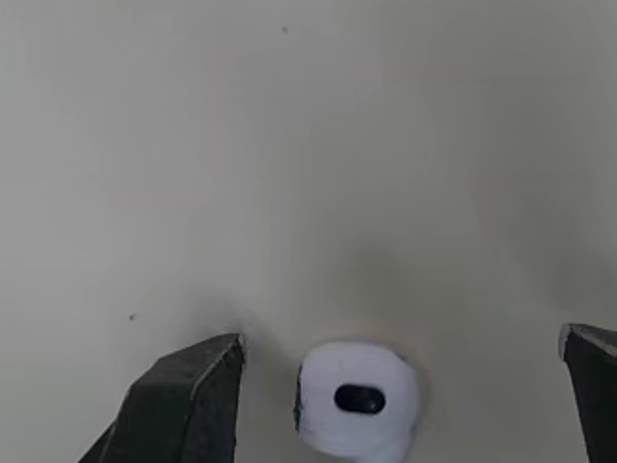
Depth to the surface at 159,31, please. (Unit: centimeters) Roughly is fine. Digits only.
10
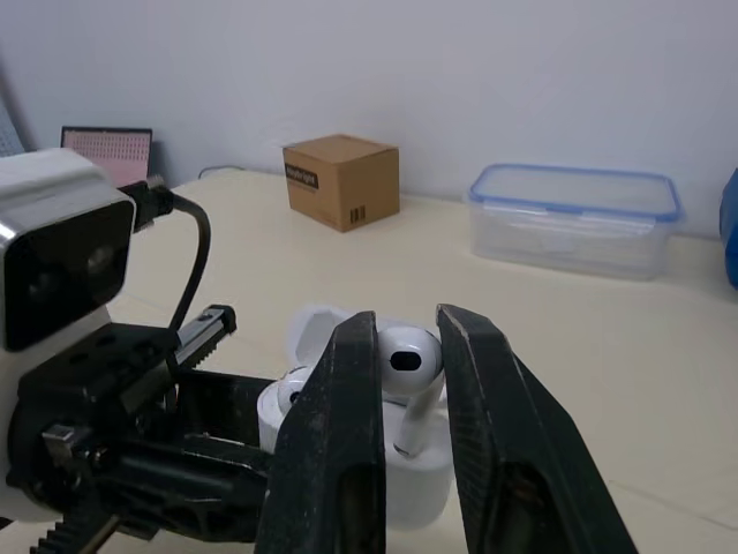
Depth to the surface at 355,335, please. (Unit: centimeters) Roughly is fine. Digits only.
8
